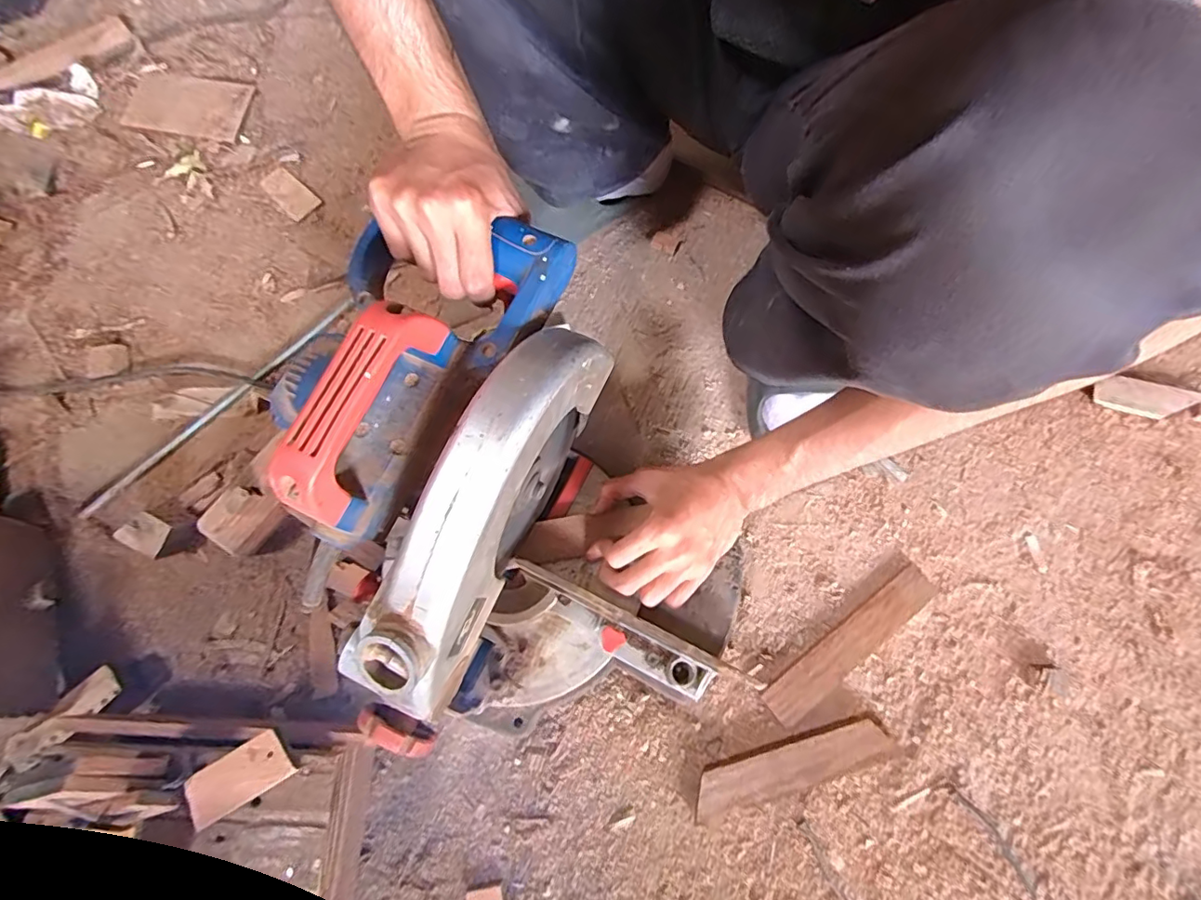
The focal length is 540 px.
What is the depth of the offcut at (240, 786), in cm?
36.4
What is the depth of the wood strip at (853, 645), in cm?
49.1
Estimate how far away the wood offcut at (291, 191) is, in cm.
64.4
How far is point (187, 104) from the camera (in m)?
0.672
